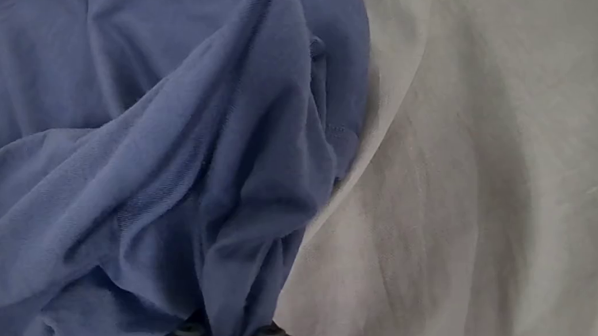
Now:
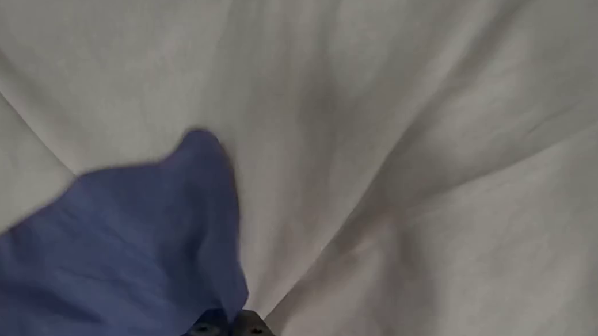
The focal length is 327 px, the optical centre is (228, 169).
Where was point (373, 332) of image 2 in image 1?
[451, 9]
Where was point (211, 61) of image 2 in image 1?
out of view
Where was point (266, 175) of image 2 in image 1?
out of view
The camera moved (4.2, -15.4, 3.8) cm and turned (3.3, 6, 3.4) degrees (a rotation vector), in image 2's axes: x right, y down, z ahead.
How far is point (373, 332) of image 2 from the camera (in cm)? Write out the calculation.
Same point in image 1: (451, 9)
Lens distortion: too large to triangulate
Depth by eye ≈ 11.8 cm
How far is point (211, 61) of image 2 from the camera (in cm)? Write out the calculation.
Same point in image 1: out of view, so can't triangulate
Depth by eye ≈ 17.2 cm
